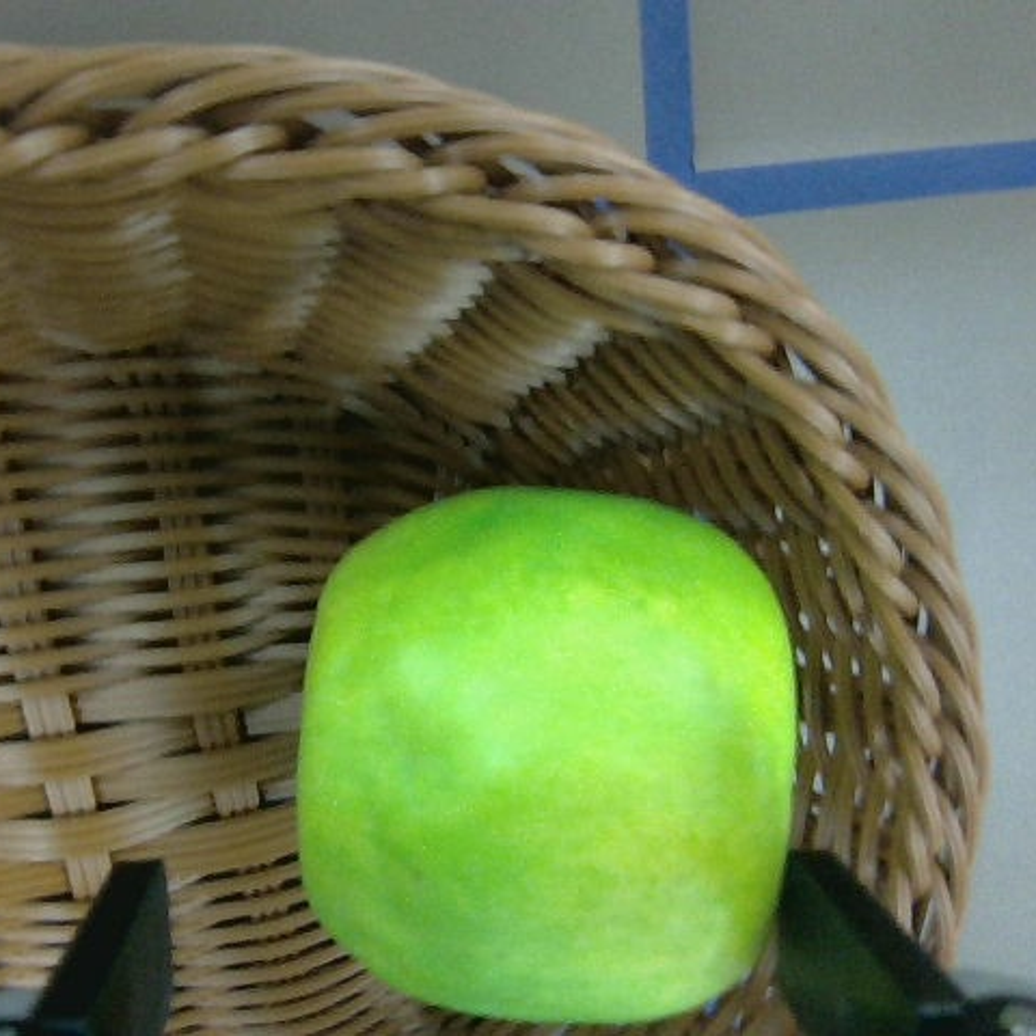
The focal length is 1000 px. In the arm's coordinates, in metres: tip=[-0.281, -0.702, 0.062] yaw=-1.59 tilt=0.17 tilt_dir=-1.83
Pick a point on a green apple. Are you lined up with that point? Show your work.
Green apple: pixel (549, 754)
Where the gripper would land: (466, 879)
Offset right in the image ≈ 0.006 m
Offset up in the image ≈ 0.028 m
Image right, in the arm's axes = (cos(yaw), sin(yaw)) = (cos(-1.59), sin(-1.59)) = (-0.019, -1.000)
Image up, in the arm's axes = (-sin(yaw), cos(yaw)) = (1.000, -0.019)
Move = offset right * image right + offset up * image up = 0.006 * (-0.019, -1.000) + 0.028 * (1.000, -0.019) = (0.028, -0.007) m
New position = tip + move = (-0.281, -0.702) + (0.028, -0.007) = (-0.253, -0.709) m
Length of the move = sqrt(0.028^2 + (-0.007)^2) = 0.029 m
Lined up (within 0.02 m)? 0.029 >= 0.02, so no
